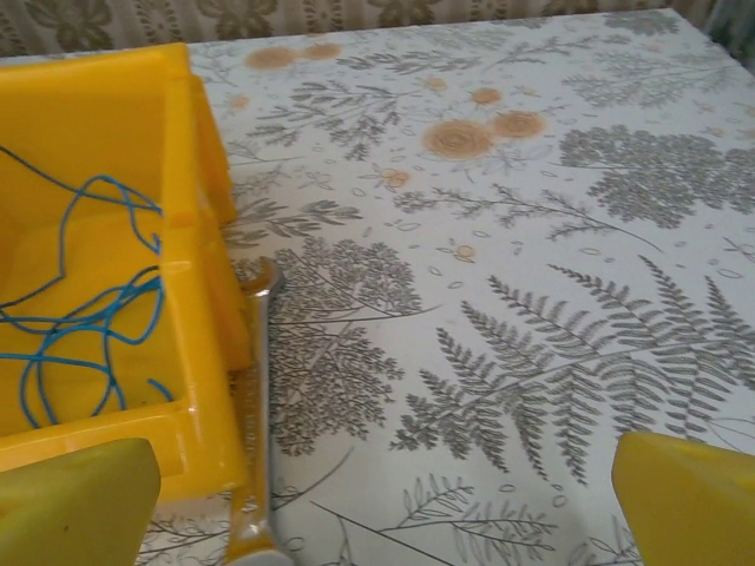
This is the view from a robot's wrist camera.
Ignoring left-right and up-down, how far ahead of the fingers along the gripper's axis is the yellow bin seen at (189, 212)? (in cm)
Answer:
6.4 centimetres
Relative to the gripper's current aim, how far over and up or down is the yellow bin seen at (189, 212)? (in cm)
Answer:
left by 5.8 centimetres, then up by 3.3 centimetres
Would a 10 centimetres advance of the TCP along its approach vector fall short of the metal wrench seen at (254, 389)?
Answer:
no
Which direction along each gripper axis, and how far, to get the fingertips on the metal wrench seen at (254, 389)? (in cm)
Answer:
left by 4.8 centimetres, then down by 3.7 centimetres, then forward by 7.0 centimetres
